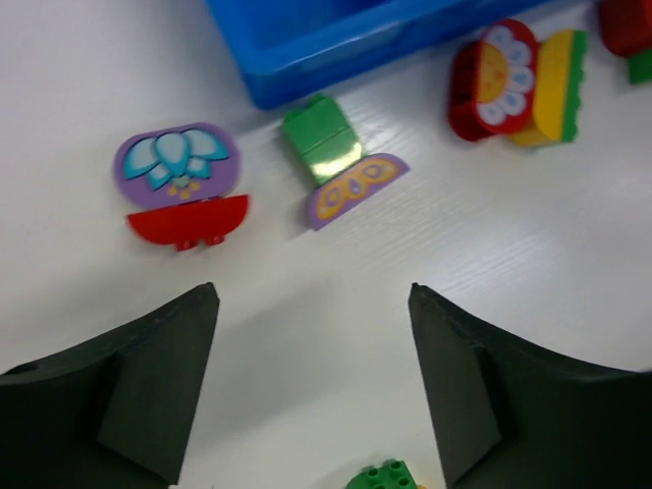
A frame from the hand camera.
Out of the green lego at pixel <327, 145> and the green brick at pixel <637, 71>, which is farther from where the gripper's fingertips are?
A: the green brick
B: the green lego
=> A
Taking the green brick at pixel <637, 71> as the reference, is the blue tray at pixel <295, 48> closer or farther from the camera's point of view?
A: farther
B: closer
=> B
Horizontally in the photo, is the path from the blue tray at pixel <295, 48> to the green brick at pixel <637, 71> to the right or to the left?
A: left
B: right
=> B
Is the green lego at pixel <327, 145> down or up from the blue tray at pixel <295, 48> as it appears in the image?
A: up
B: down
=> B
